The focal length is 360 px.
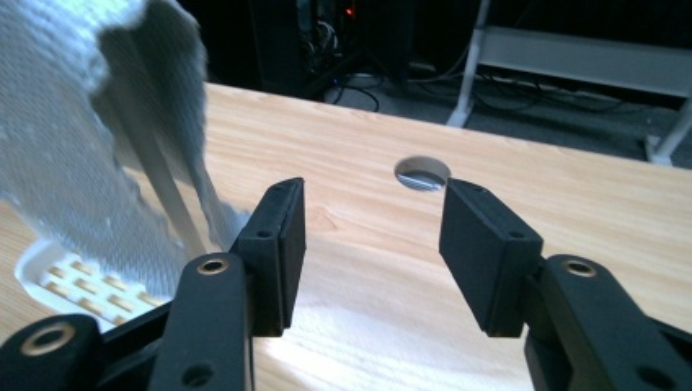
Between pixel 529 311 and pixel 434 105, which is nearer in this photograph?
pixel 529 311

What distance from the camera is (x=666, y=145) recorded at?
4.020ft

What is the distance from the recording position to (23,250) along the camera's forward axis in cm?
26.8

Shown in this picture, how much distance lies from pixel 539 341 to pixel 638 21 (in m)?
1.82

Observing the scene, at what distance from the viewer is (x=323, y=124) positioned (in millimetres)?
383

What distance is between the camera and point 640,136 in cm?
141.5

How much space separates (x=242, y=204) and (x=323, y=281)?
0.345 ft

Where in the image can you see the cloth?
(90,129)

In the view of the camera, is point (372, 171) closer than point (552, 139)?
Yes

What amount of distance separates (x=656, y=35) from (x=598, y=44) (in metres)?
0.33

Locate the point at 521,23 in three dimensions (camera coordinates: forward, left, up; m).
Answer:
(1.489, -0.744, 0.727)

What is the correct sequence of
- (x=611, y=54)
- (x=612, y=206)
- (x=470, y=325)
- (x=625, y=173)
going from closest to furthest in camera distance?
(x=470, y=325) → (x=612, y=206) → (x=625, y=173) → (x=611, y=54)

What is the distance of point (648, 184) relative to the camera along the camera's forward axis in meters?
0.29

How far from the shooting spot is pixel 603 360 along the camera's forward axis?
4.7 centimetres

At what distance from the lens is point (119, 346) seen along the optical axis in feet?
0.20

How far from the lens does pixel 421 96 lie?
1719 mm

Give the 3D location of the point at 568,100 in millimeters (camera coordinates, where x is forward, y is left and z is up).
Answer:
(1638, -1038, 442)

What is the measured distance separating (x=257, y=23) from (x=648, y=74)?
4.742 ft
